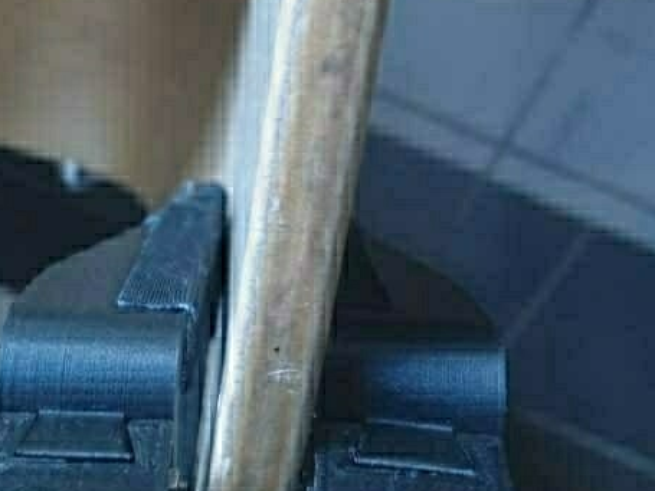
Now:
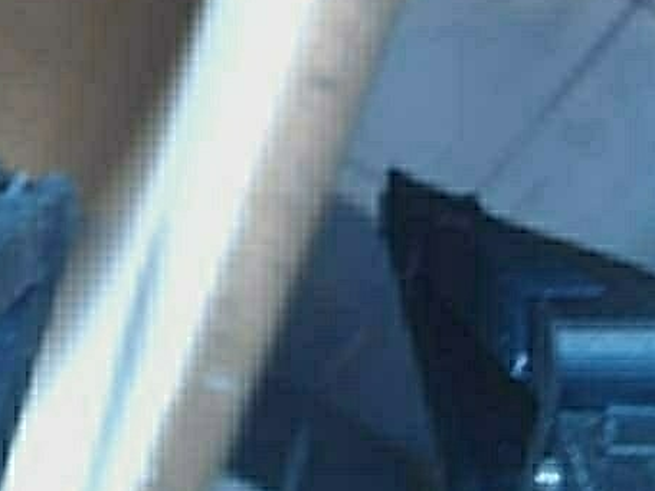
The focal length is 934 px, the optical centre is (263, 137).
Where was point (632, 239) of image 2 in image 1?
out of view
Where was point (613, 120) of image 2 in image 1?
out of view
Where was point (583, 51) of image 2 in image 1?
out of view
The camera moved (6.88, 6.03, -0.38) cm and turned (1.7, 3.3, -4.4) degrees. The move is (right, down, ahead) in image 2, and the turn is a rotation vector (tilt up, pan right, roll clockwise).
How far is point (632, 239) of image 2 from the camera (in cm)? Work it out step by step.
Same point in image 1: out of view, so can't triangulate
Estimated depth: about 92.7 cm
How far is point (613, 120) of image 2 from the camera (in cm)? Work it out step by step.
Same point in image 1: out of view, so can't triangulate
Estimated depth: about 86.4 cm
